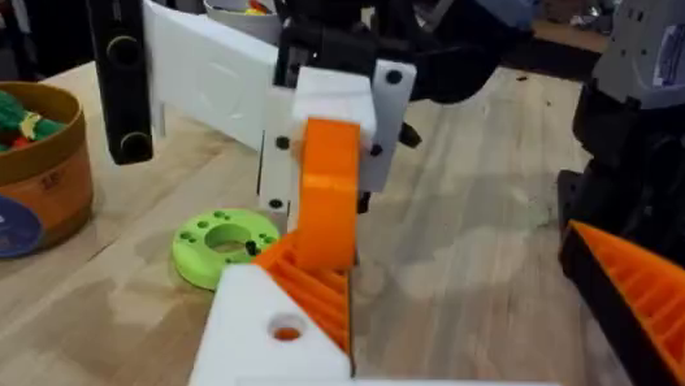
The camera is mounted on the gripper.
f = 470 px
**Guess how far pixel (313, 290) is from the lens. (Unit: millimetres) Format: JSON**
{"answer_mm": 147}

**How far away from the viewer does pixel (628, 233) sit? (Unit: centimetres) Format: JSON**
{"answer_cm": 43.2}

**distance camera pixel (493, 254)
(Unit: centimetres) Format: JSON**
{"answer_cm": 44.4}

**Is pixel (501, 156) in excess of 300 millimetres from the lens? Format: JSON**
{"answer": true}

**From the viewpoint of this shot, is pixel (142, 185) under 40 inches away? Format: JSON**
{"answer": true}

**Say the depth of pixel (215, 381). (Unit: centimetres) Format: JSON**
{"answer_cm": 11.4}

